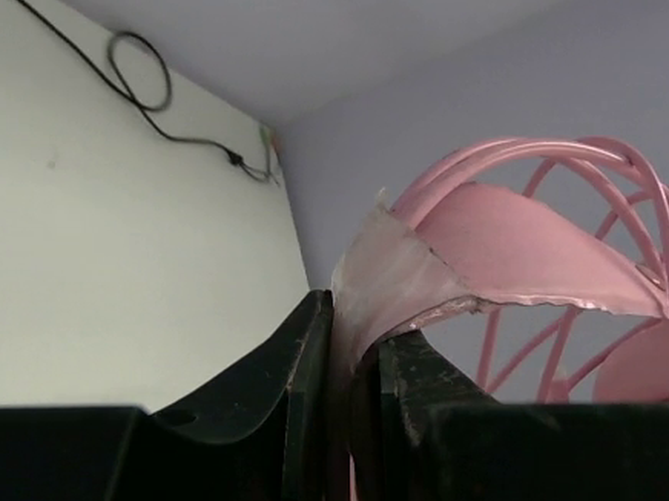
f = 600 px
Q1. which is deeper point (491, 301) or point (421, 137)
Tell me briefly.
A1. I think point (421, 137).

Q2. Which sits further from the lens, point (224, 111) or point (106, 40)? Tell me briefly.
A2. Point (224, 111), it's more distant.

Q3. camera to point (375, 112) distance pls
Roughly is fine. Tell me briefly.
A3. Maybe 93 cm.

